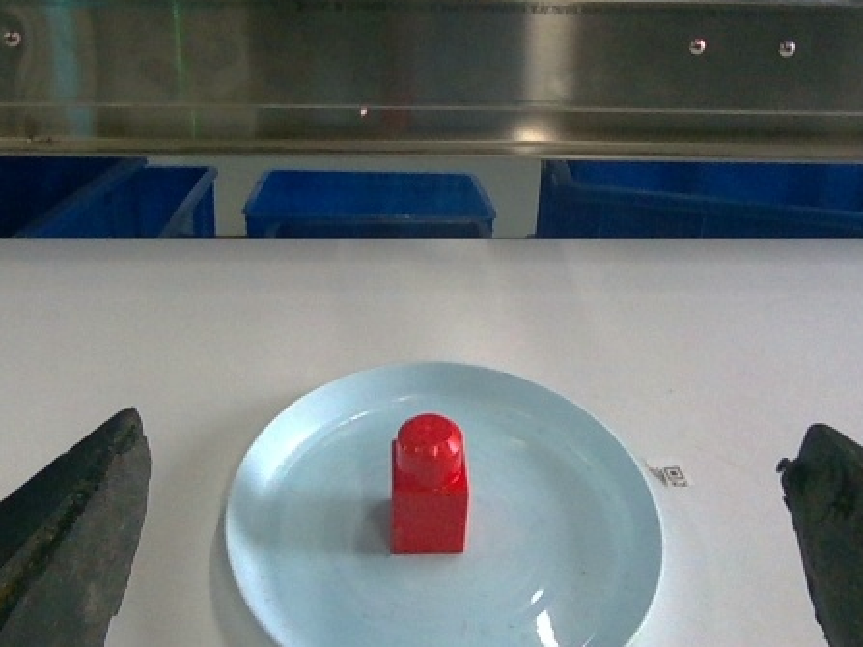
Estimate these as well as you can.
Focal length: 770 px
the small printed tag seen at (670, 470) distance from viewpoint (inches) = 15
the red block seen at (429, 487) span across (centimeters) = 3
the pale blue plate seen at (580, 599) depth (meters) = 0.31
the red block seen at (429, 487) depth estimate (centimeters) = 31
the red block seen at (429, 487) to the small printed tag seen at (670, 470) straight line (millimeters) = 138
